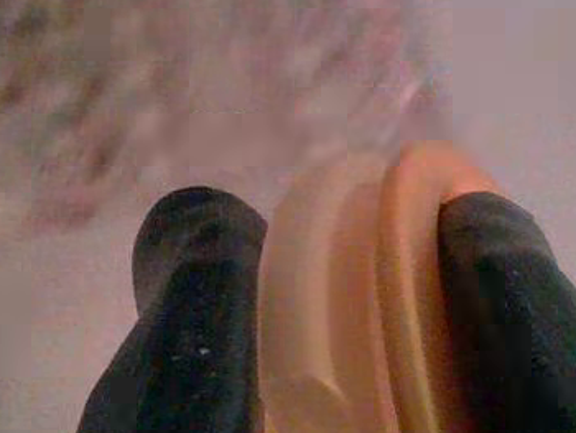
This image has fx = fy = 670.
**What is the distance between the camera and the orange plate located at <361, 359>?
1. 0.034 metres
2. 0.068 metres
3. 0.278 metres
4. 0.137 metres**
2. 0.068 metres

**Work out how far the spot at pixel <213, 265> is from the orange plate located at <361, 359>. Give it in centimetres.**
1.8 centimetres

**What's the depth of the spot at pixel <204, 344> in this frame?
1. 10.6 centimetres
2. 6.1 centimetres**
2. 6.1 centimetres

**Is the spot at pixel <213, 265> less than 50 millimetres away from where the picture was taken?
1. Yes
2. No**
2. No

